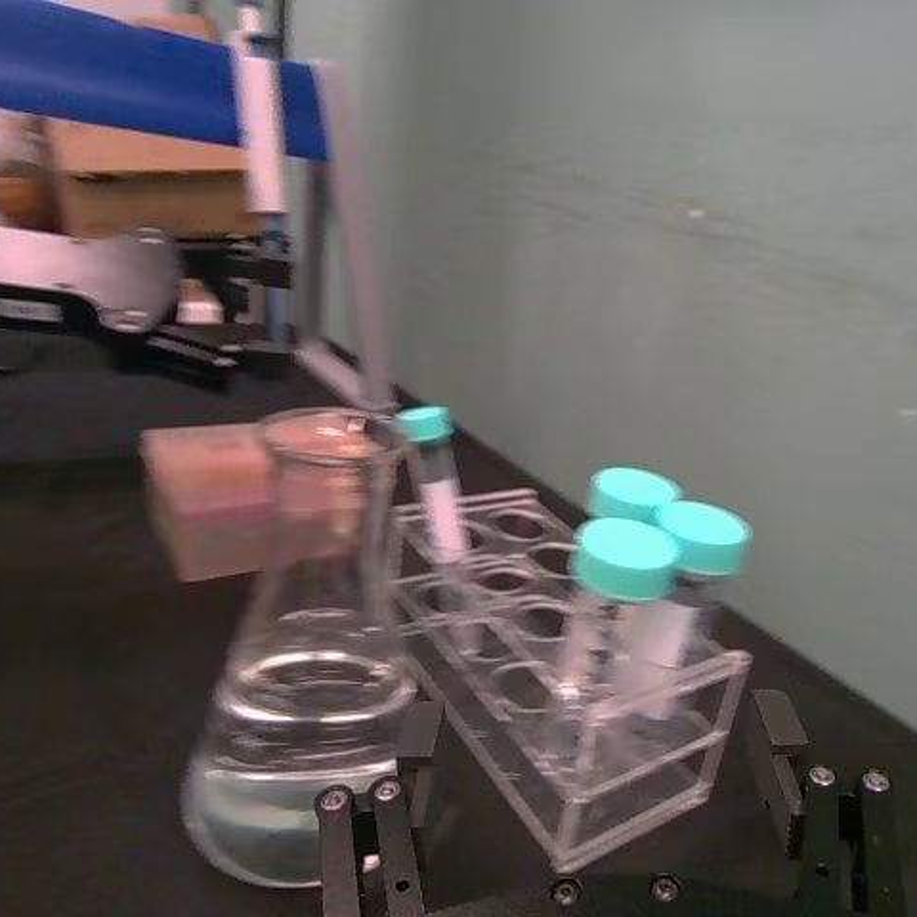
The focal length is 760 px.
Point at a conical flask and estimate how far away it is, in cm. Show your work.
Pixel: (314, 692)
Edges: (239, 633), (406, 668)
Apparent span = √((406 − 239)² + (668 − 633)²) = 171 px
True span ≈ 5.5 cm
Distance from the camera = focal length × true span ÷ apparent span = 760 × 5.5 ÷ 171 = 24.4 cm
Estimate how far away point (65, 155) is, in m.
1.49
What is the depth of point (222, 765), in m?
0.24
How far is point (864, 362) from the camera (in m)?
0.75
